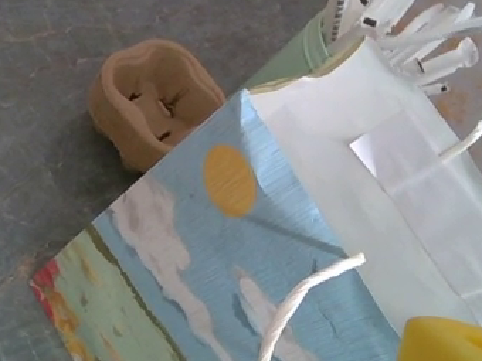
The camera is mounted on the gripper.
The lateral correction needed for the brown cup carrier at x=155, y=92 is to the left.
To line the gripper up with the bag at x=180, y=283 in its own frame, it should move 0.007 meters right and 0.111 meters down.
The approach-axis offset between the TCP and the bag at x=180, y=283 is 0.143 meters.
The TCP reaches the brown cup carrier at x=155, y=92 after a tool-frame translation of 0.011 meters left, 0.115 meters down and 0.407 meters forward.
